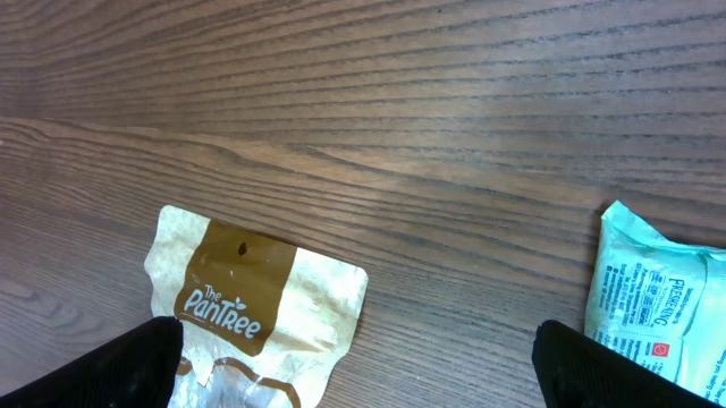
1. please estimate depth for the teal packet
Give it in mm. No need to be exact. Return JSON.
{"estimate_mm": 129}
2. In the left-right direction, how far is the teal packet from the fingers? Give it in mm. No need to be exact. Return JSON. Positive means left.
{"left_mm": -105}
